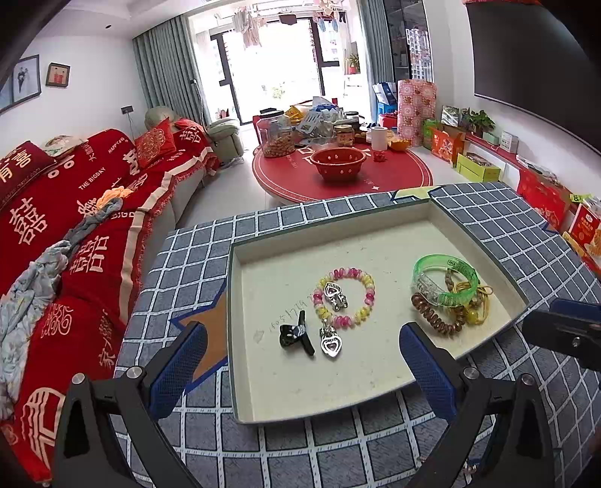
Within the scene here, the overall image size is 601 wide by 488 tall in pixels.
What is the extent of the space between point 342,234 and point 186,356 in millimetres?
273

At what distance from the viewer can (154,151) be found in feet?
3.862

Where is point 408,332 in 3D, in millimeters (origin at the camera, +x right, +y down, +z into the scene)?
(49, 36, 97)

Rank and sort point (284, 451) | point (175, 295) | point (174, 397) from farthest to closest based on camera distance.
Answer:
1. point (175, 295)
2. point (284, 451)
3. point (174, 397)

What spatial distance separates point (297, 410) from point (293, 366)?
48mm

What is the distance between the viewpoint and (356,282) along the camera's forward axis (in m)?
0.276

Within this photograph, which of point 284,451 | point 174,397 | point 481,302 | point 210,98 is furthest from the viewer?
point 210,98

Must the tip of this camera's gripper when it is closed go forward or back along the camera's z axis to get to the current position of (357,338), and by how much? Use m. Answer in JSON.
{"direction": "forward", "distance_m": 0.105}

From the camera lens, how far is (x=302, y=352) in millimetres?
236

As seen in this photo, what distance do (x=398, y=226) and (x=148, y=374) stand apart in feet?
1.105

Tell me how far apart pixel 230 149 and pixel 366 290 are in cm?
206.7

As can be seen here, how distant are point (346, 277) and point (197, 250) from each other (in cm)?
24.9

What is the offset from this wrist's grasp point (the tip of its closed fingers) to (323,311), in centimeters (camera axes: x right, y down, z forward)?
(2.3, 2.7, 12.8)

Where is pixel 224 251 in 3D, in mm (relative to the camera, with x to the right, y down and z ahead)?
(-124, -9, 350)

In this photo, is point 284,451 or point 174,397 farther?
point 284,451

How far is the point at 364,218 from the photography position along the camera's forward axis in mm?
318

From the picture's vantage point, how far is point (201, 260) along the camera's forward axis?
34.6 centimetres

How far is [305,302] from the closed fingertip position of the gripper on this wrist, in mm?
143

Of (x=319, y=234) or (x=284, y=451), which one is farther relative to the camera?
(x=319, y=234)

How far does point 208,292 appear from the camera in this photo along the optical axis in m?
0.307

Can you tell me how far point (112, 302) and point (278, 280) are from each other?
0.695 meters

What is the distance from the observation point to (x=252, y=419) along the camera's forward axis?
0.193 m

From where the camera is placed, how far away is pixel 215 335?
264 mm

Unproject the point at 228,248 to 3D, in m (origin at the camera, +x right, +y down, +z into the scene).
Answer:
(-0.118, -0.013, 0.352)

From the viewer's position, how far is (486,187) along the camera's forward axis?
0.354m

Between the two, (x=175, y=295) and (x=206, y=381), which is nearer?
(x=206, y=381)

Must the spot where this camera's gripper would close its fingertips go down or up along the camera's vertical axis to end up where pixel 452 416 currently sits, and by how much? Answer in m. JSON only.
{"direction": "down", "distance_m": 0.018}
